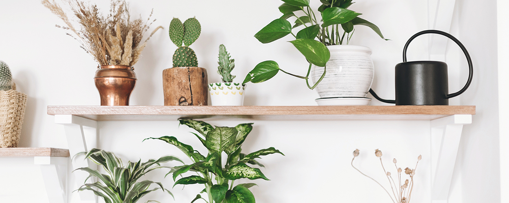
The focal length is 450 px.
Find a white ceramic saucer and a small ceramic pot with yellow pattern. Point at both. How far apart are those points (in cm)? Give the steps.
White ceramic saucer: pixel (343, 101), depth ~ 112.6 cm
Small ceramic pot with yellow pattern: pixel (227, 93), depth ~ 114.4 cm
Gap in the image plane ~ 29.7 cm
Depth gap = 114.4 - 112.6 = 1.8 cm
Distance = sqrt(gap in the image plane**2 + depth gap**2) = sqrt(29.7**2 + 1.8**2) = 29.8 cm
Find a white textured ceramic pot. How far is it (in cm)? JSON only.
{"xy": [345, 72], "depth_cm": 112.9}
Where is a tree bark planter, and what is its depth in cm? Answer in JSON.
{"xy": [185, 86], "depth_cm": 114.5}
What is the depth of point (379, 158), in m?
1.318
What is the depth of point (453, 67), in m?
1.301
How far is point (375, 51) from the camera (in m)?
1.333
